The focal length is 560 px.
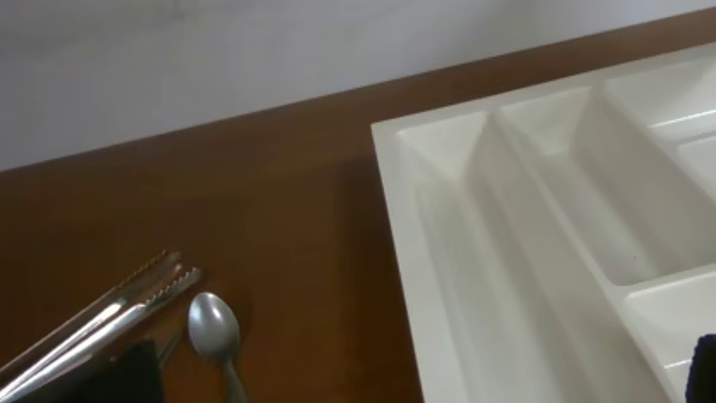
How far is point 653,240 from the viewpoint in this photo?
323 mm

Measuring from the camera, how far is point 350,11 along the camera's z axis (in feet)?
1.896

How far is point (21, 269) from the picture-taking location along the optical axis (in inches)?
19.03

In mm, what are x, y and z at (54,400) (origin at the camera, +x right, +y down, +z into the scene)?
(-38, 25, 78)

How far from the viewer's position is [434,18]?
22.97 inches

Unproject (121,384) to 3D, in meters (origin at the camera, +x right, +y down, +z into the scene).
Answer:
(-0.035, 0.028, 0.091)

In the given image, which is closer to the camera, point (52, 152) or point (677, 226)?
point (677, 226)

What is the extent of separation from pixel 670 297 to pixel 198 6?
1.664 feet

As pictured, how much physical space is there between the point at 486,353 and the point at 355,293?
0.320ft

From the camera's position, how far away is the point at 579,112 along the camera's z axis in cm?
41.1

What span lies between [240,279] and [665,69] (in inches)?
13.87

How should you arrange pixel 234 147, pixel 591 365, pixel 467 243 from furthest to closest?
1. pixel 234 147
2. pixel 467 243
3. pixel 591 365

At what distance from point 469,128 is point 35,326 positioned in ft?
1.099

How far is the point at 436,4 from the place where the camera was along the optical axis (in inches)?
22.65

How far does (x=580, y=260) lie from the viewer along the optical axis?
0.265 metres

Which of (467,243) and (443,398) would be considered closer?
(443,398)

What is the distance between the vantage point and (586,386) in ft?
0.862

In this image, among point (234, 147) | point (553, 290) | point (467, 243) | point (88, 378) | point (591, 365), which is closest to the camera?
point (88, 378)

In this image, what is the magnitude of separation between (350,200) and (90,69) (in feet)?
1.112

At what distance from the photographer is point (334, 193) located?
46.2cm

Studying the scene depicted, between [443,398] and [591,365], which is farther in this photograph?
[591,365]

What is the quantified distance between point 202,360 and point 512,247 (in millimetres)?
201

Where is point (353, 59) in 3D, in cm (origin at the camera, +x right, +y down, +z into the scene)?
(-0.3, -15.5, 60.6)
